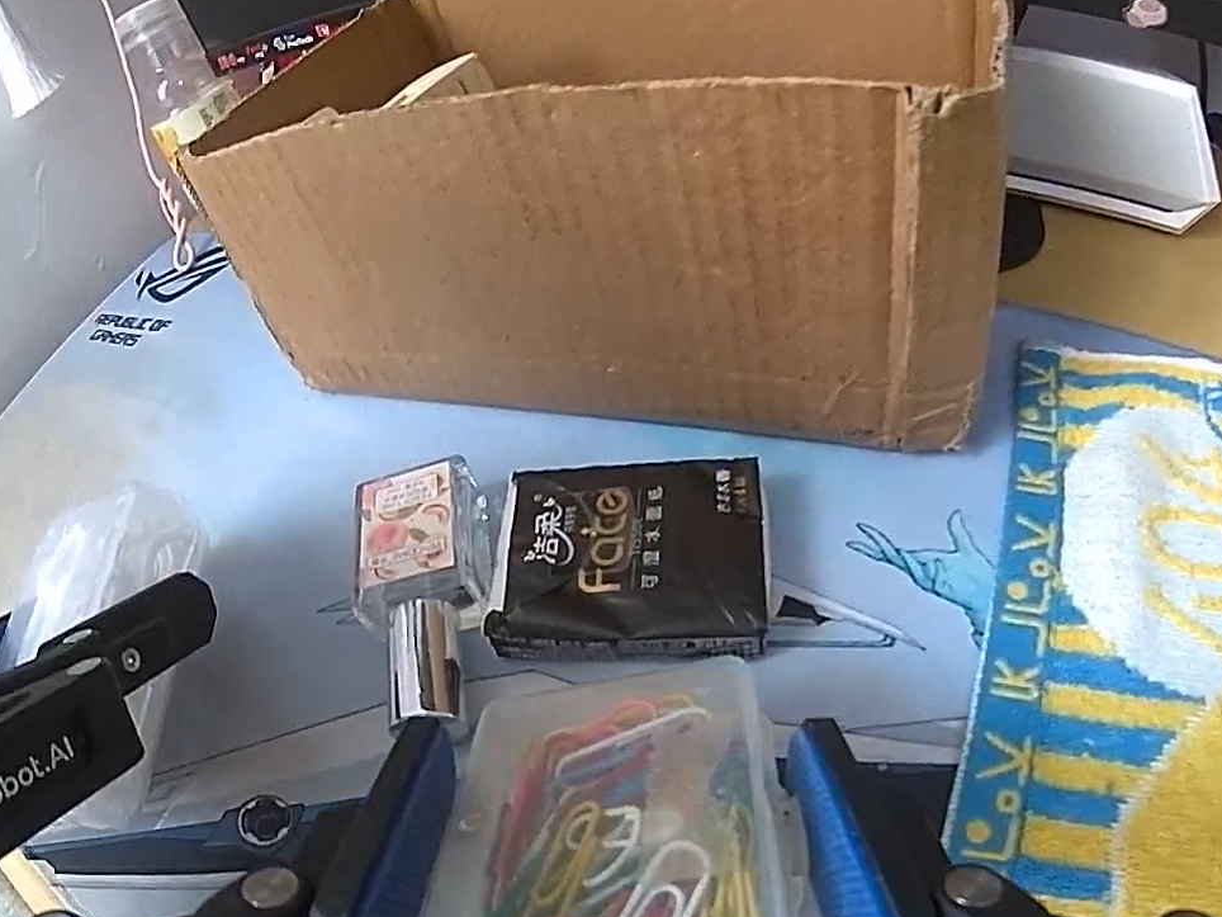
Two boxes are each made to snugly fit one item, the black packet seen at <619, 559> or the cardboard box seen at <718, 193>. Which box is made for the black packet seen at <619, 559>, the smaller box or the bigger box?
the smaller box
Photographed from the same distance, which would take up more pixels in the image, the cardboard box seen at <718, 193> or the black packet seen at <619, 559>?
the cardboard box
